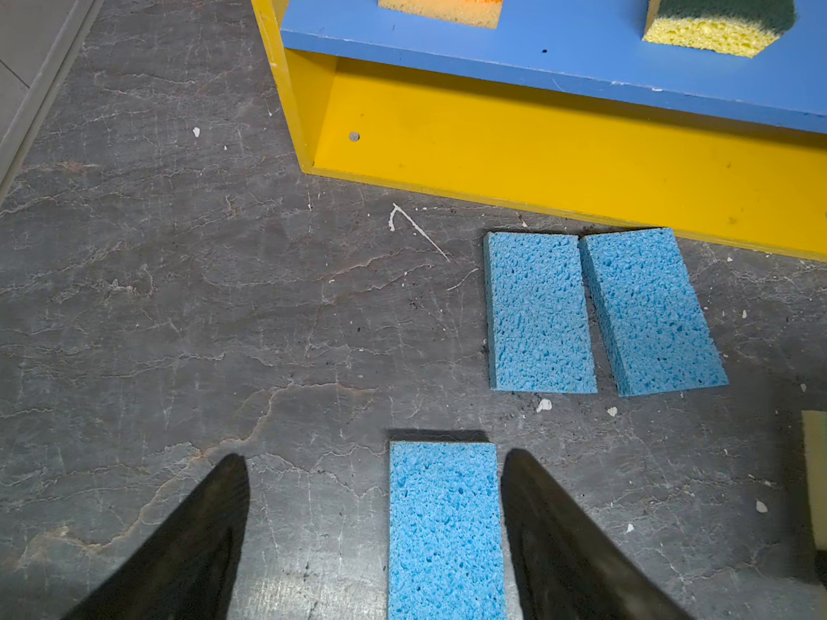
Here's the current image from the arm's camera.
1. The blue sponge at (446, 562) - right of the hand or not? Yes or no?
yes
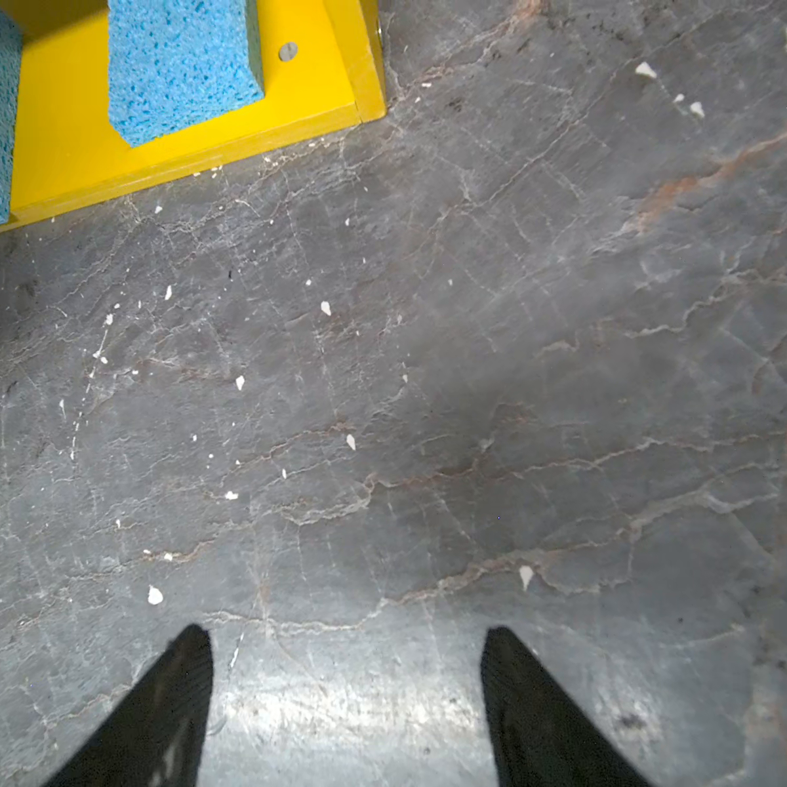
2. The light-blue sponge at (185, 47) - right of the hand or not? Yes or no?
no
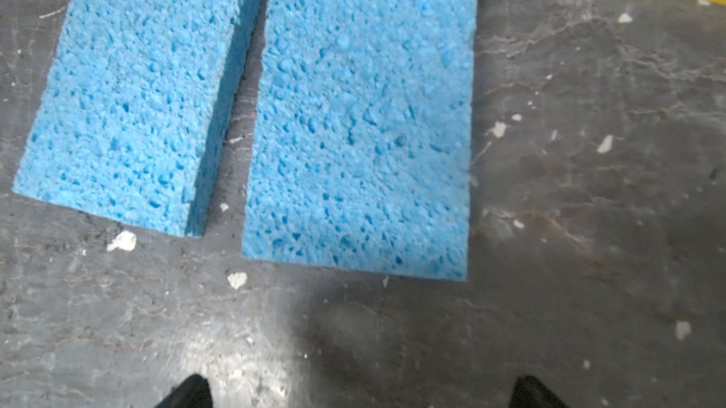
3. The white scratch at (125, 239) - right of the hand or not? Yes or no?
no
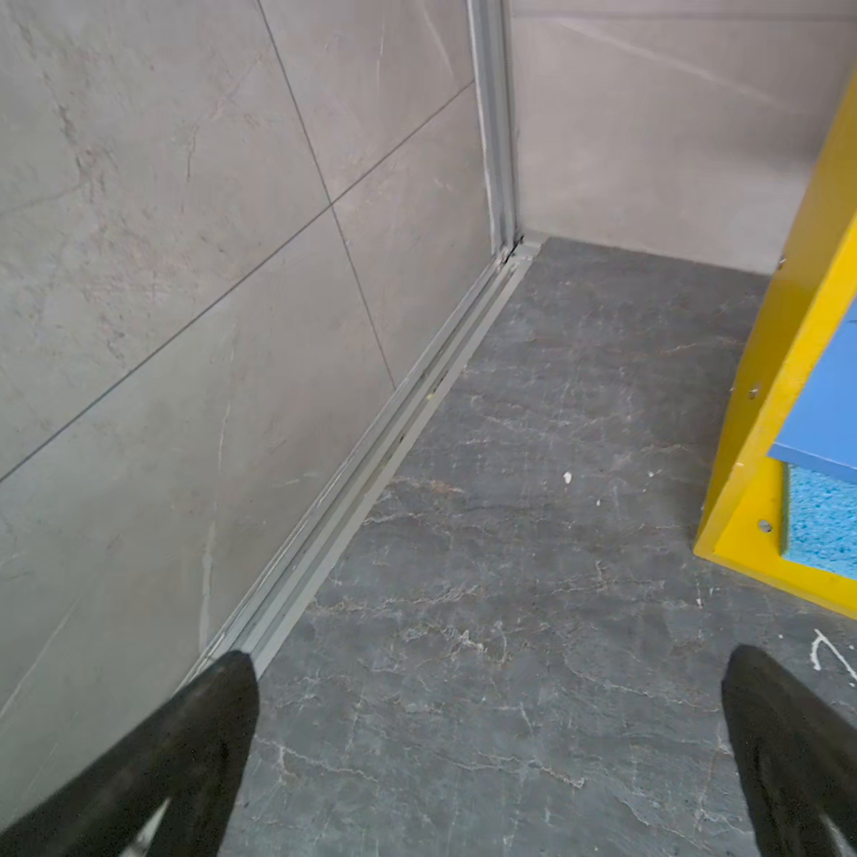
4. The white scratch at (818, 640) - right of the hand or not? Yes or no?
yes
